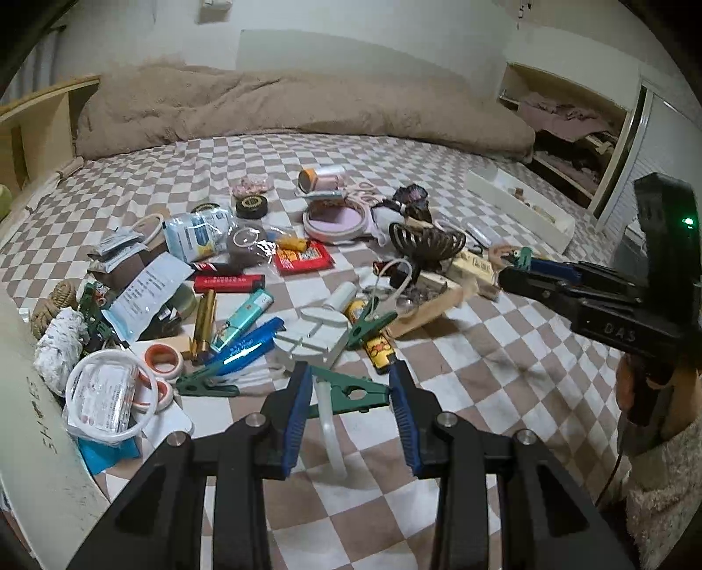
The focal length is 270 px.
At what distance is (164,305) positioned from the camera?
20.9 cm

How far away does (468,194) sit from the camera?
583 mm

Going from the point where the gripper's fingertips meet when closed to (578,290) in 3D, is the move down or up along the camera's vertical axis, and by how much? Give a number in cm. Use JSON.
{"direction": "up", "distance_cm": 4.1}

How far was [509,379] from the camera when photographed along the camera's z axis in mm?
232

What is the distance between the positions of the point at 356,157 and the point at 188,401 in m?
0.63

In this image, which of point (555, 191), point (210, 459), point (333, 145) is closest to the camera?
point (210, 459)

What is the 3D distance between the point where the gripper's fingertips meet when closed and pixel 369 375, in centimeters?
9.5

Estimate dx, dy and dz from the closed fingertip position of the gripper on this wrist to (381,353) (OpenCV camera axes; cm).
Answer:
(2.9, 1.1, 9.8)

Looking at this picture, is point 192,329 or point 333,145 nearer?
point 192,329

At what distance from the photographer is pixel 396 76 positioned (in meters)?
0.91

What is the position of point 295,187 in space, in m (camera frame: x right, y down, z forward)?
(-0.093, -0.199, 0.437)

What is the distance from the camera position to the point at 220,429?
6.53 inches

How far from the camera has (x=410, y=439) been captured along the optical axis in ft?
0.24

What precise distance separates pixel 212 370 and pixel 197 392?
0.072 feet

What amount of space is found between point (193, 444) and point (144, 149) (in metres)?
0.86

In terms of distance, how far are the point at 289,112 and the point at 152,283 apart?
0.74 m

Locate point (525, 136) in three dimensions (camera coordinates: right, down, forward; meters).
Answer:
(0.858, -0.795, 0.911)

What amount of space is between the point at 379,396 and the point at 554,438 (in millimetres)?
220

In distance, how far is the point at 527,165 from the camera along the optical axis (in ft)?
3.50

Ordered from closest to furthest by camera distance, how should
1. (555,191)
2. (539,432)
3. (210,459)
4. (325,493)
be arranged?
(210,459), (325,493), (539,432), (555,191)

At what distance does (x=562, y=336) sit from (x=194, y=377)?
17.10 inches

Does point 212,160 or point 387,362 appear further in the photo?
point 212,160

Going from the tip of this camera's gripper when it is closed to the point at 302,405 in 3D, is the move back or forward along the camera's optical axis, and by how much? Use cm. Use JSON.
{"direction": "back", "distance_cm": 3.7}

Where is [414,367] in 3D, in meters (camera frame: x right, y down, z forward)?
(0.059, 0.060, 0.231)

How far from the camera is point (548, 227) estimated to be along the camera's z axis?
19.01 inches

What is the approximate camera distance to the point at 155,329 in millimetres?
196

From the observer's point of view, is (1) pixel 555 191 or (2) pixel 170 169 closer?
(2) pixel 170 169
